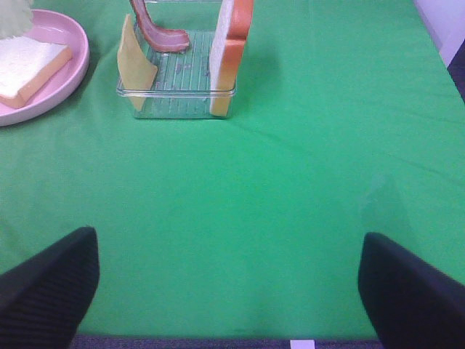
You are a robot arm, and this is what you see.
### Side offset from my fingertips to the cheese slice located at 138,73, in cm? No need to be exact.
It comes to 11 centimetres to the left.

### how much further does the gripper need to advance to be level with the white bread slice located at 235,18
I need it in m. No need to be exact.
0.27 metres in the pointing direction.

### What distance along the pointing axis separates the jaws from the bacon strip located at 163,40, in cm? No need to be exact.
43 centimetres.

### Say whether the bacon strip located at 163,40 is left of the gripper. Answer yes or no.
yes

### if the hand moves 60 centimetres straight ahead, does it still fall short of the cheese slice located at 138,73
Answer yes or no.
no

